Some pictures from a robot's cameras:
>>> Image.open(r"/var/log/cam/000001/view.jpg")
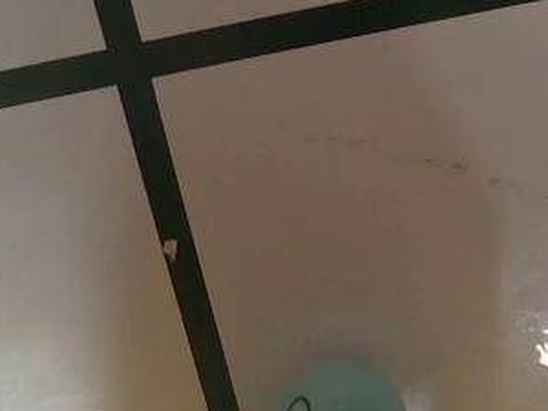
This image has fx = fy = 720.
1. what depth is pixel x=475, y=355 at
0.09 metres
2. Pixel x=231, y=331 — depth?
0.09 metres
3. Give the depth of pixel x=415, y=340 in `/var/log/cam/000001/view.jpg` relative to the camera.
0.09 metres
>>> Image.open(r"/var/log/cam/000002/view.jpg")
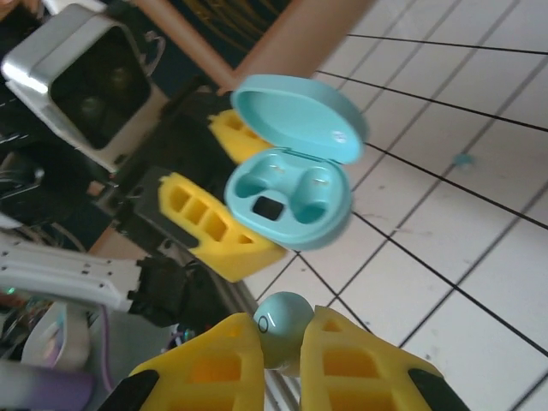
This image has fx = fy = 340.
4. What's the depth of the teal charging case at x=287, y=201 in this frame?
0.14 metres
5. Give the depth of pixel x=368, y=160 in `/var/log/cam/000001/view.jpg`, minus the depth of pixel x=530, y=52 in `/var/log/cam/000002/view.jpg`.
-0.35 metres
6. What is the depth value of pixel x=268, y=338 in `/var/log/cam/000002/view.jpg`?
0.08 metres
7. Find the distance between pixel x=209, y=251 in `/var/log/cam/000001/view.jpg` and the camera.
0.09 metres
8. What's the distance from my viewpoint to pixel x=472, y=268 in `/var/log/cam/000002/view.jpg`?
0.35 metres
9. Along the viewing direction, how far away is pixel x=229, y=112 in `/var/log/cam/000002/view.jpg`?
0.18 metres
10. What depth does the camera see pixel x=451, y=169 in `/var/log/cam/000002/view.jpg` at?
0.42 metres
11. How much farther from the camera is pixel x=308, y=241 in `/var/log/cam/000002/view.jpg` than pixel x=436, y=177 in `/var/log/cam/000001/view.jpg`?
0.04 metres
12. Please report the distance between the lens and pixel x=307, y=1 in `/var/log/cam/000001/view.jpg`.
0.08 metres
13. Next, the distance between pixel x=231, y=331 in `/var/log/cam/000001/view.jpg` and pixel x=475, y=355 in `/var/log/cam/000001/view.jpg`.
0.03 metres
